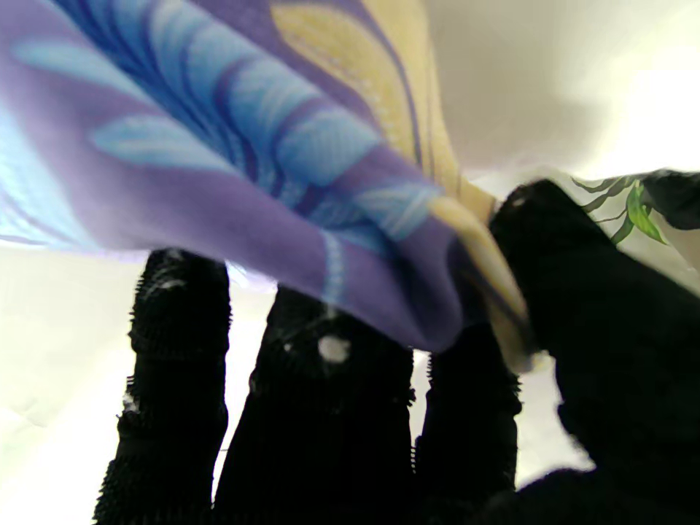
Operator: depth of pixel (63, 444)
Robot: The depth is 0.505 m.
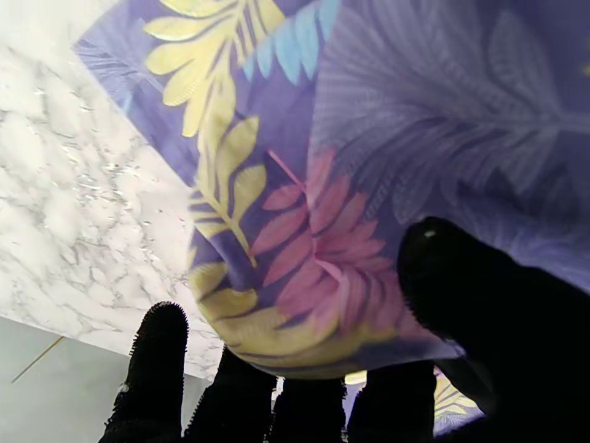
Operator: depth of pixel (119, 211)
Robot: The depth is 0.254 m.
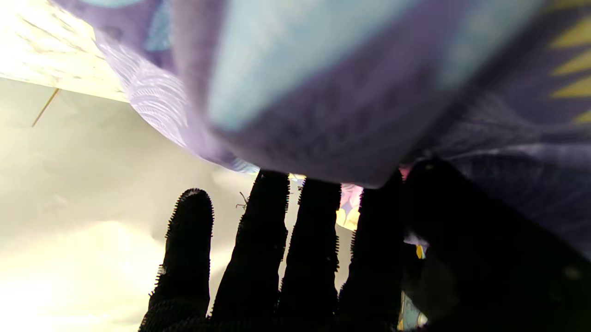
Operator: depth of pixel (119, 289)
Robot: The depth is 0.547 m.
